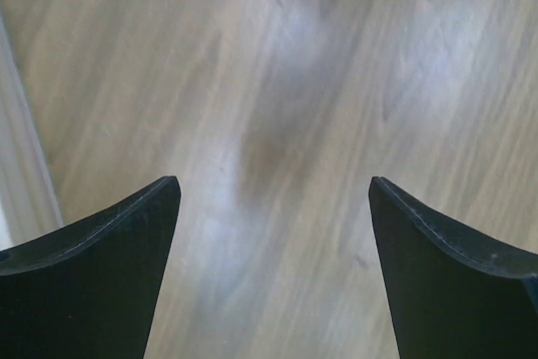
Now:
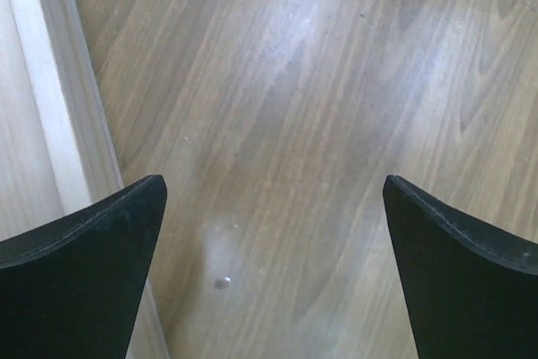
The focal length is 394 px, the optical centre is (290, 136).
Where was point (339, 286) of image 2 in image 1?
[259, 274]
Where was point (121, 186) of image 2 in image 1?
[47, 179]
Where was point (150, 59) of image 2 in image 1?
[71, 55]
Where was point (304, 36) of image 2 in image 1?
[220, 27]
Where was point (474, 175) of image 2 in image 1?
[397, 165]
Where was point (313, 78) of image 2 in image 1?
[230, 69]
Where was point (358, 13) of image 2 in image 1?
[276, 1]
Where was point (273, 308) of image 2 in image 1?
[195, 294]
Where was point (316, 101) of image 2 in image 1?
[233, 93]
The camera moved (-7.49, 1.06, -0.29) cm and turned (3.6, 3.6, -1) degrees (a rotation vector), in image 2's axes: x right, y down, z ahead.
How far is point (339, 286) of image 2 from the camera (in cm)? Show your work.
Same point in image 1: (259, 274)
Lens distortion: small
Corrected for the turn = (259, 274) rotated by (-3.6, -3.6, 1) degrees = (230, 303)
Shift in x = 230 - 339 = -109 px
Pixels from centre = 230 - 290 = -60 px
Depth = (focal length * move right - pixels from centre * move ahead) / shift = (394 * (-7.49) - (-60) * (-0.29)) / (-109) = (-2951.06 - 17.4) / (-109) = -2968.46 / (-109) = 27.2 cm
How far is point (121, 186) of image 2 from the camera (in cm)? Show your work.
Same point in image 1: (47, 179)
Lens distortion: small
Corrected for the turn = (47, 179) rotated by (-3.6, -3.6, 1) degrees = (8, 202)
Shift in x = 8 - 121 = -113 px
Pixels from centre = 8 - 290 = -282 px
Depth = (focal length * move right - pixels from centre * move ahead) / shift = (394 * (-7.49) - (-282) * (-0.29)) / (-113) = (-2951.06 - 81.78) / (-113) = -3032.84 / (-113) = 26.8 cm
